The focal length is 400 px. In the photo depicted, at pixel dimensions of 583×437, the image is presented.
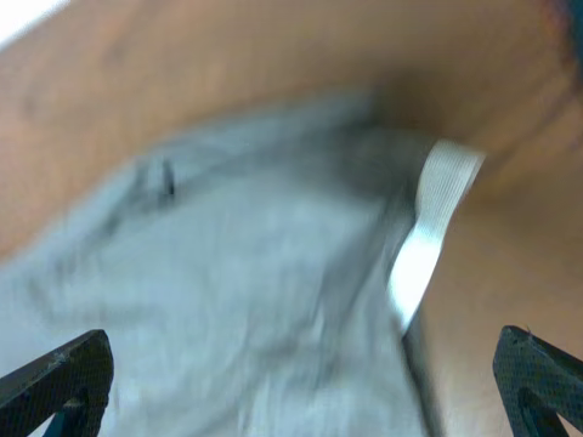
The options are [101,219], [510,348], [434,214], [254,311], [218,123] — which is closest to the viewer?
[510,348]

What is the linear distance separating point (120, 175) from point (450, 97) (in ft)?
0.846

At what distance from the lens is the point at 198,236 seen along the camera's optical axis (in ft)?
0.974

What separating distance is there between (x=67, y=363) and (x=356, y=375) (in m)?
0.199

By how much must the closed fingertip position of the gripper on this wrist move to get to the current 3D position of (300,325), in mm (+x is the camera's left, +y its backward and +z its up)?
(-4, -166, -37)

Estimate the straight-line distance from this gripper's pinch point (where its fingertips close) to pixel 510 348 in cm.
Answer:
4.9

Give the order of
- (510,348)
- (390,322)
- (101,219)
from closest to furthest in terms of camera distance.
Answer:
(510,348) → (390,322) → (101,219)

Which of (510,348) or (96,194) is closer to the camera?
(510,348)

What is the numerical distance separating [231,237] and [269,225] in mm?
30

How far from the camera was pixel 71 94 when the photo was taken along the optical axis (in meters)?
0.363

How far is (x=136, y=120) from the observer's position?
1.091ft

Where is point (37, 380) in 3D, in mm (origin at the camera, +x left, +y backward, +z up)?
(45, -71, -29)

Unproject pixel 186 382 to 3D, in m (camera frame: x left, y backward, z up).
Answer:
(0.075, -0.283, -0.118)

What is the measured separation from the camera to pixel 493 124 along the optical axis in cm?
23.6

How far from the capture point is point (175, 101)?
12.66 inches

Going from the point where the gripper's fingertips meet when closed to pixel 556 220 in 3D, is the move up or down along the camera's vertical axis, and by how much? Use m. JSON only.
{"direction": "up", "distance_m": 0.033}

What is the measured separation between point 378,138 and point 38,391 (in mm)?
231

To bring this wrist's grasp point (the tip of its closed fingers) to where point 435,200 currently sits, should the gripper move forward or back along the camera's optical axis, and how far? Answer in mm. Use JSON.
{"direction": "forward", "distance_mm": 120}

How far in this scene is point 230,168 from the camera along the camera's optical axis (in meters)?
0.295

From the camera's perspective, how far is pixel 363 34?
27.4 cm

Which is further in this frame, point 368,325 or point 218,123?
point 218,123

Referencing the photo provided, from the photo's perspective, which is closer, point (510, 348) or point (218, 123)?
point (510, 348)

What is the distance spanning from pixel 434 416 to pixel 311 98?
0.720ft

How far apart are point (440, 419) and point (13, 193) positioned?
399 millimetres

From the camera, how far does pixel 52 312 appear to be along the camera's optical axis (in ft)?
1.095

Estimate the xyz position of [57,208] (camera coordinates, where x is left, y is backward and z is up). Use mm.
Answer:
(206, -349, 9)

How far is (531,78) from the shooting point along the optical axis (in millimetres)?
233
